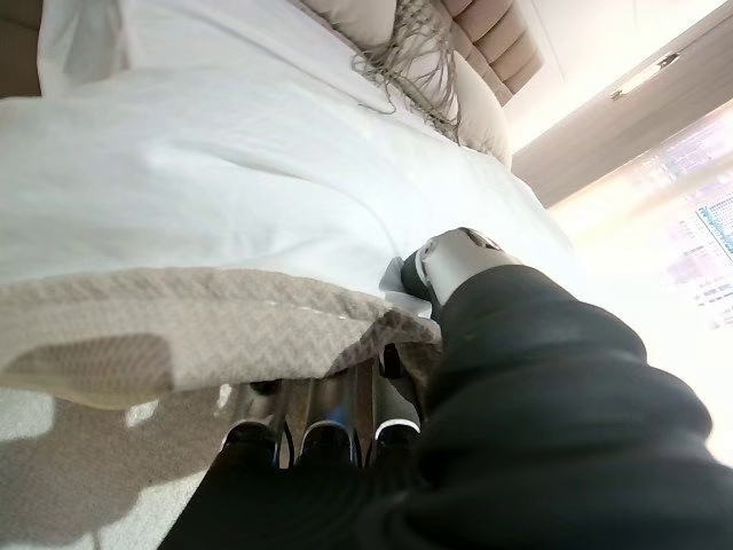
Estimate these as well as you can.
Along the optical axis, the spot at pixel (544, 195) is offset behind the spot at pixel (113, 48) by 191.3cm.
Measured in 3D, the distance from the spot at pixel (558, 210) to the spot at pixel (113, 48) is 245.1cm.
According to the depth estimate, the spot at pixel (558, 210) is 222.9cm from the camera.
